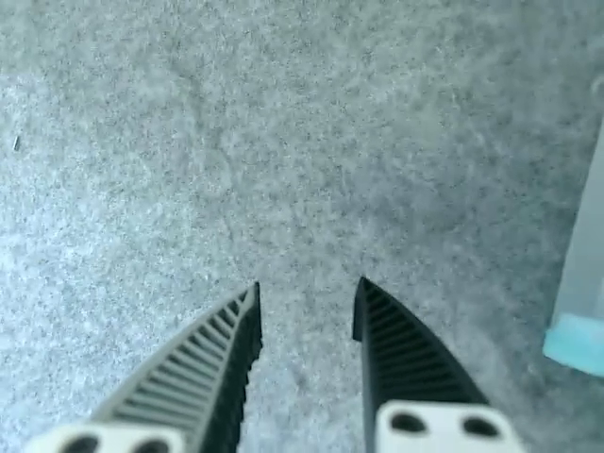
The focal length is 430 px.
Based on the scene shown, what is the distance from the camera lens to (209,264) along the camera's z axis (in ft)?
0.69

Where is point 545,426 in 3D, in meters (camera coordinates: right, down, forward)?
(0.097, 0.078, 0.169)

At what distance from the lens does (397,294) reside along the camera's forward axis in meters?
0.19

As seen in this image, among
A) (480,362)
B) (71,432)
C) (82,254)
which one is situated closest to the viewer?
(71,432)

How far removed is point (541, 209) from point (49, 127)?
10.13 inches

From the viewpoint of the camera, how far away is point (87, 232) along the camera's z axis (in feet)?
0.76

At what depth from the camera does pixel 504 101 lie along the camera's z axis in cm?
17.8

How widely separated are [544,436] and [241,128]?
0.19 m

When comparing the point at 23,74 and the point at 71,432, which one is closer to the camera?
the point at 71,432

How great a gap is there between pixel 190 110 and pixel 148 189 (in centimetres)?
4.6

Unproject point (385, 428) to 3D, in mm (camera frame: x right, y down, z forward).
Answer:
(14, 34, 72)

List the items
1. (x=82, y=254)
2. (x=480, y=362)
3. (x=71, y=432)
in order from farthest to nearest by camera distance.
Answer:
1. (x=82, y=254)
2. (x=480, y=362)
3. (x=71, y=432)

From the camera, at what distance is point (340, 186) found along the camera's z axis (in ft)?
0.64

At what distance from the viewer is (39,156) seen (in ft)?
0.81

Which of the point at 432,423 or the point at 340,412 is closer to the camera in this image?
the point at 432,423

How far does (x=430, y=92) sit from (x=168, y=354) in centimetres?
15.3

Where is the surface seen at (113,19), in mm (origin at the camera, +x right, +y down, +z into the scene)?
(-102, -115, 234)

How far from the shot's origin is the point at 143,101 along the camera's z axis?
0.748ft

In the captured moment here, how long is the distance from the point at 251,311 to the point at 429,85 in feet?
0.43

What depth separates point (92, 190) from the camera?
0.767ft

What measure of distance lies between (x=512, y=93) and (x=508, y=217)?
5.1 centimetres

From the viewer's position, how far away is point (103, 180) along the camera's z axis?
0.23 metres

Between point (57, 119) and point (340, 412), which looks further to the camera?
point (57, 119)
